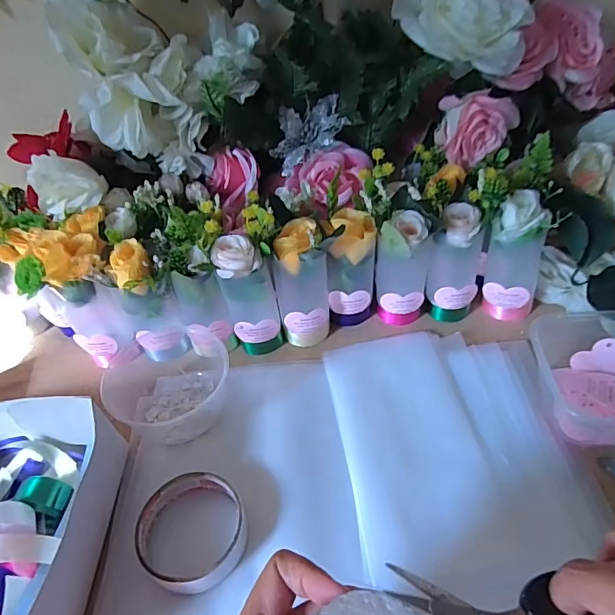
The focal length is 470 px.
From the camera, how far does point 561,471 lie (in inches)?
15.10

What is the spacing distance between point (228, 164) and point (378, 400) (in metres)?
0.30

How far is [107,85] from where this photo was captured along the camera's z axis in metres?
0.45

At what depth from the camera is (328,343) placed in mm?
514

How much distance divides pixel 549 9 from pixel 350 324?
0.36m

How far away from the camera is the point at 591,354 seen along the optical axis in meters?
0.44

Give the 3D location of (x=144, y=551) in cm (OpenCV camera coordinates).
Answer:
(-12.3, 18.5, 35.9)

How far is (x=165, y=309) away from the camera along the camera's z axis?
0.49 meters

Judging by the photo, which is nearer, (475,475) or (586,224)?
(475,475)

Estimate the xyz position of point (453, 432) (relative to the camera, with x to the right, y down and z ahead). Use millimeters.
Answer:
(130, 111, 418)

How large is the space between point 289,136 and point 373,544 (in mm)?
393

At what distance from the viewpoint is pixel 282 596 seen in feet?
0.72

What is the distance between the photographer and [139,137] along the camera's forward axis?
1.532 feet

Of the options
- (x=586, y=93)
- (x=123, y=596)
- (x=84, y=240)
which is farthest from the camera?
(x=586, y=93)

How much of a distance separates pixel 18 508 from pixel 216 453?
0.15 m

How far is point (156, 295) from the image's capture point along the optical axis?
0.46 metres

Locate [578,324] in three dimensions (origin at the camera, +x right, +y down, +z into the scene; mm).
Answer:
(274, 17, 478)

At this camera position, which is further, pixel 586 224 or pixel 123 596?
pixel 586 224

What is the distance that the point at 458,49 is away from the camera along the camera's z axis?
393 mm

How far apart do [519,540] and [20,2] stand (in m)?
0.67

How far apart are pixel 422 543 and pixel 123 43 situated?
51.0 cm

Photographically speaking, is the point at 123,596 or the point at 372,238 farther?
the point at 372,238

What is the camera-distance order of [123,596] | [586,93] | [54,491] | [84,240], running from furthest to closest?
[586,93], [84,240], [54,491], [123,596]
